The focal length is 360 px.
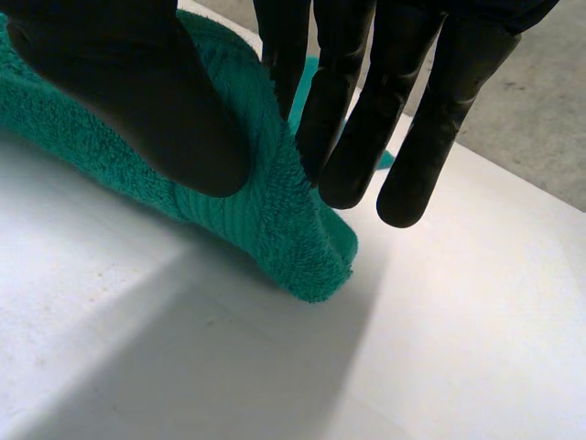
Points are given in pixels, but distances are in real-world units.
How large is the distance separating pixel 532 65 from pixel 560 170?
6.51 inches

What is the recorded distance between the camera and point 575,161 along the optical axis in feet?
1.768

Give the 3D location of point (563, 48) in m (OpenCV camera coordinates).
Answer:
(0.376, -0.232, 0.491)

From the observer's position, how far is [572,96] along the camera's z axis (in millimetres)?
509

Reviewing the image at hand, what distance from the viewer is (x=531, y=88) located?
0.524 meters

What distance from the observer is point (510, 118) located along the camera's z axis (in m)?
0.550

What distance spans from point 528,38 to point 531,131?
0.432 ft

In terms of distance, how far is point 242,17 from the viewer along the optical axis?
652mm

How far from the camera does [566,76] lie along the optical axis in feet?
1.649

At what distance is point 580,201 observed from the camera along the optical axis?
0.557m

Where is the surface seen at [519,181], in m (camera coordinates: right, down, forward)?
(0.356, -0.056, 0.555)

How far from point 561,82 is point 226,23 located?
1.762 ft

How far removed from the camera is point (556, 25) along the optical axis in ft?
1.589

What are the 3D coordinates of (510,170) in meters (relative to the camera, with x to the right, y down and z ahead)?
(0.357, -0.074, 0.578)

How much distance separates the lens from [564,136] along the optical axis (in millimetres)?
531
